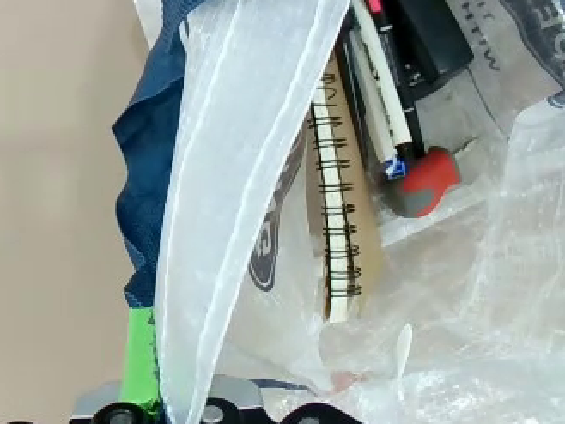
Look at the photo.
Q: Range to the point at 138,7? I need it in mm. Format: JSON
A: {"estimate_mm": 345}
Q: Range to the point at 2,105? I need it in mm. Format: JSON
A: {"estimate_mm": 333}
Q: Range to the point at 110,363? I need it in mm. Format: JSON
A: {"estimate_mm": 359}
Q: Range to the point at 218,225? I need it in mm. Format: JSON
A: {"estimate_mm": 111}
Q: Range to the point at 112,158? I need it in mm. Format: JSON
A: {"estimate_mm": 350}
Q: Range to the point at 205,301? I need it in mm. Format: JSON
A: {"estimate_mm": 112}
